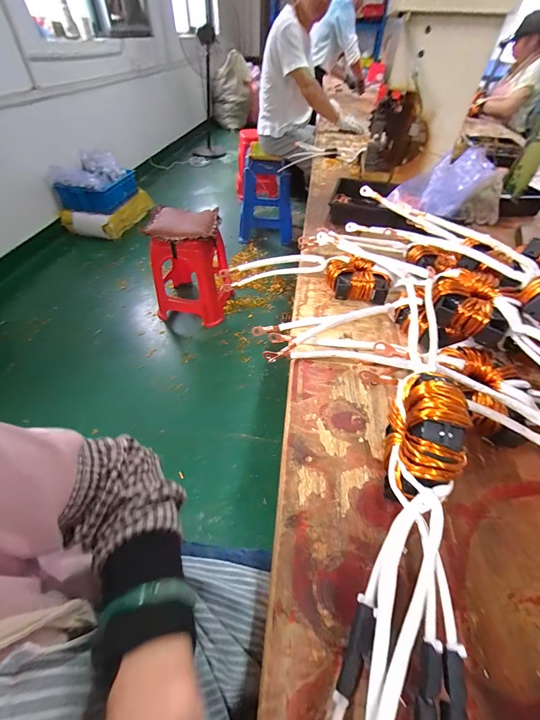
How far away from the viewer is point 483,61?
30.52 inches

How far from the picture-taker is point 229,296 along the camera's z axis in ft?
5.399

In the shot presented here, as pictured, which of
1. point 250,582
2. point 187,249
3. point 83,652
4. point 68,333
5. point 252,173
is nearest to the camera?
point 83,652

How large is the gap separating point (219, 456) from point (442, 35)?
4.547 feet

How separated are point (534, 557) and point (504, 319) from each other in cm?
32.0

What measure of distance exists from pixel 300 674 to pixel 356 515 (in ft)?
0.491

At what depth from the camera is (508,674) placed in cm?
27.0

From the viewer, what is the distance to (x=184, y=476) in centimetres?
106.3

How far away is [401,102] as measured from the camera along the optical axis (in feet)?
3.098

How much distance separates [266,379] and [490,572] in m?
1.072

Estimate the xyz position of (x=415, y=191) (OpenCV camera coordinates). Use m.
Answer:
(0.461, -0.534, 0.939)

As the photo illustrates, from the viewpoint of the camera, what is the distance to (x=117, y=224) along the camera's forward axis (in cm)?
204.8

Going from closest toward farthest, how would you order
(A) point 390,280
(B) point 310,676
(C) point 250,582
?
(B) point 310,676
(C) point 250,582
(A) point 390,280

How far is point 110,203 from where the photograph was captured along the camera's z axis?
199.7cm

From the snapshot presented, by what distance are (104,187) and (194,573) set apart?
2323 mm

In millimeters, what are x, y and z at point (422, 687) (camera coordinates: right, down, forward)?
(112, 242, 219)

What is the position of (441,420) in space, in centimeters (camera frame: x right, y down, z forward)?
(16.1, 5.7, 27.9)

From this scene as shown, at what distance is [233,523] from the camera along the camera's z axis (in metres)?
0.981

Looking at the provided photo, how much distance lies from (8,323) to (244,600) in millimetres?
1816

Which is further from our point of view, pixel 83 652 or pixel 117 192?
pixel 117 192

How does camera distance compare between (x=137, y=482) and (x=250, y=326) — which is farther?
(x=250, y=326)

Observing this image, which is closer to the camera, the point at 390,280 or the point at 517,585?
the point at 517,585

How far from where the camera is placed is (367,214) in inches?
34.17
